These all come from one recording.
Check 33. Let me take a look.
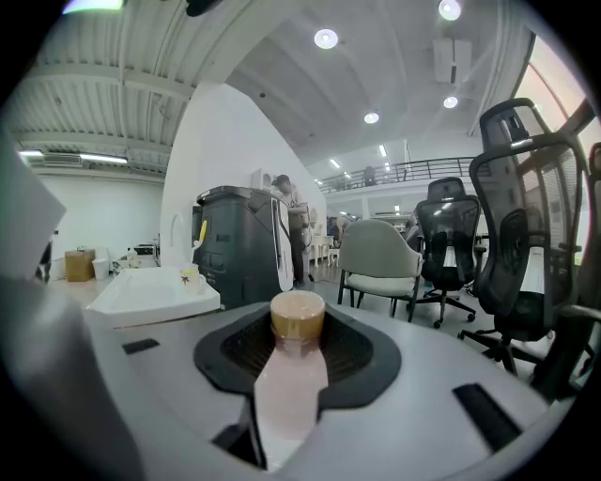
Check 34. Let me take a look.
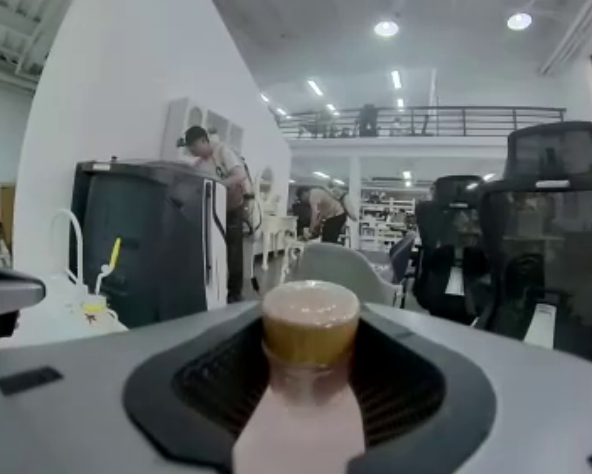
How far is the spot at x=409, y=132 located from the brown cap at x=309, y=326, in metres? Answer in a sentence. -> Measured point to point, the spot at x=409, y=132 and the brown cap at x=309, y=326 are 6.13m apart.
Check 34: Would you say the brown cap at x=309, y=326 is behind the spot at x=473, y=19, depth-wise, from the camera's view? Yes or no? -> No
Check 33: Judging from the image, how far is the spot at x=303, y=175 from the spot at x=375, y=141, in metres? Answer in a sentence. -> The spot at x=303, y=175 and the spot at x=375, y=141 sit about 3.43m from each other.
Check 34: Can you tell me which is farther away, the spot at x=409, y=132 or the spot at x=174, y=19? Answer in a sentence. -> In terms of distance to the camera, between the spot at x=409, y=132 and the spot at x=174, y=19 the larger belongs to the spot at x=409, y=132.
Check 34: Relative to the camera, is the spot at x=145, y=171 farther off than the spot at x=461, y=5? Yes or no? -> No
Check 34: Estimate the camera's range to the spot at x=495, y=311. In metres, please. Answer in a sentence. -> The spot at x=495, y=311 lies at roughly 0.76m from the camera.
